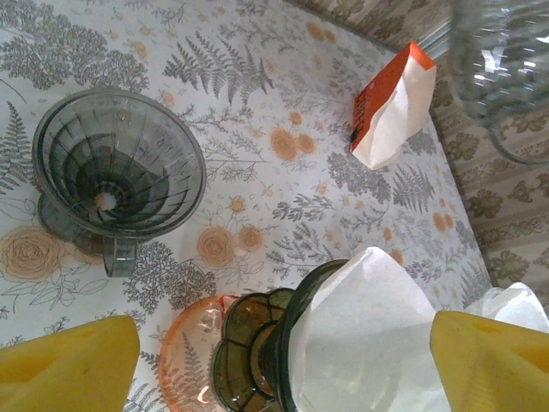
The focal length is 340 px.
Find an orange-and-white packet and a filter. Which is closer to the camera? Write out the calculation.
Orange-and-white packet: pixel (390, 116), depth ≈ 47.3 cm
Filter: pixel (369, 336), depth ≈ 20.1 cm
Compare the depths: 20.1 < 47.3
Closer to the camera: filter
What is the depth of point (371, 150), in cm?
50.9
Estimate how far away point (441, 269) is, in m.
0.572
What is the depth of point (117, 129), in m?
0.244
